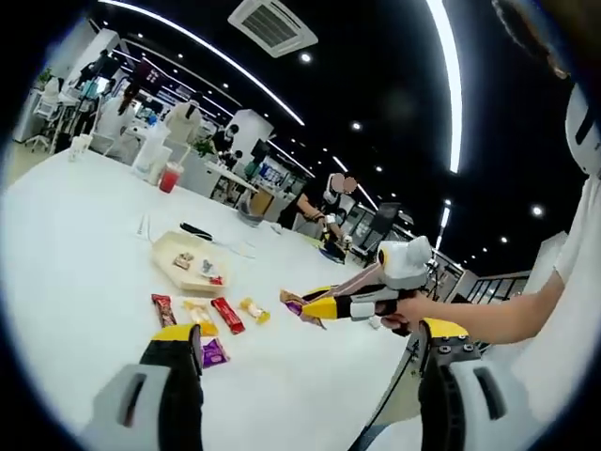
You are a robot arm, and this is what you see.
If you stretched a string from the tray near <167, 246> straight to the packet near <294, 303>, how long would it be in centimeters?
about 35.8 centimetres
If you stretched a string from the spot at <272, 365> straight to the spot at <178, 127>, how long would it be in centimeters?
about 245.2 centimetres
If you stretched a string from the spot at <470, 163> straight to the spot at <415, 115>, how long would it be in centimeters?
about 123.2 centimetres
